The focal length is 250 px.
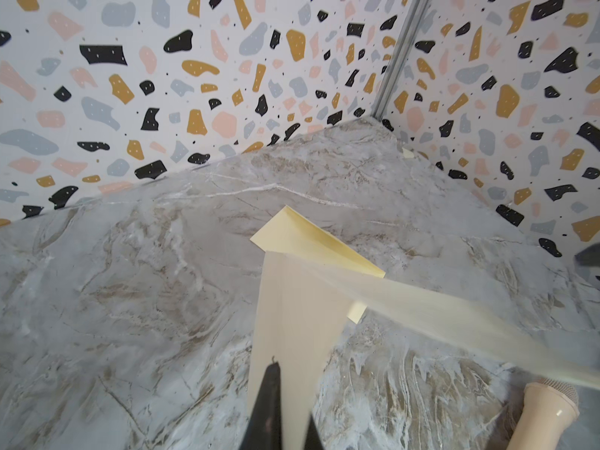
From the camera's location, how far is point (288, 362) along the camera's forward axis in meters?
0.089

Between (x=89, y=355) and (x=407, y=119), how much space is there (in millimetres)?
864

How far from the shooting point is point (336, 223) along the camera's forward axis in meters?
0.500

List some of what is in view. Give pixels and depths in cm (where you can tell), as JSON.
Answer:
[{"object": "small paper scrap", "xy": [407, 153], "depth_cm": 69.3}, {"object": "pale yellow envelope", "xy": [318, 243], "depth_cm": 46.2}, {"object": "letter", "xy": [295, 331]}]

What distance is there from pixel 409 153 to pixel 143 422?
73.7cm

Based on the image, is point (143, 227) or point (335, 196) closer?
point (143, 227)

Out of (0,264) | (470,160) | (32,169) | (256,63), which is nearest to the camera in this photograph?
(0,264)

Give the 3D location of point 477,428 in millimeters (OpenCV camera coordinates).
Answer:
(228, 246, 329)

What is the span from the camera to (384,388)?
1.104ft

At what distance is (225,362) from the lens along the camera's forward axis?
319 mm

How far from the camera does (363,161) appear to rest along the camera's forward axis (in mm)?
637

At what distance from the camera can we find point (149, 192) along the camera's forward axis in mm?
468

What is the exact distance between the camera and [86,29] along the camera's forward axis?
325 millimetres

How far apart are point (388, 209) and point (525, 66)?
1.241ft

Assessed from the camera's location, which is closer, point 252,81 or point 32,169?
point 32,169

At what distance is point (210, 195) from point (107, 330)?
0.265 metres

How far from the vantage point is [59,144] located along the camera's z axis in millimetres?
379

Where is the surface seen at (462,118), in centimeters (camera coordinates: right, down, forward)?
(39.9, -24.4, 66.2)
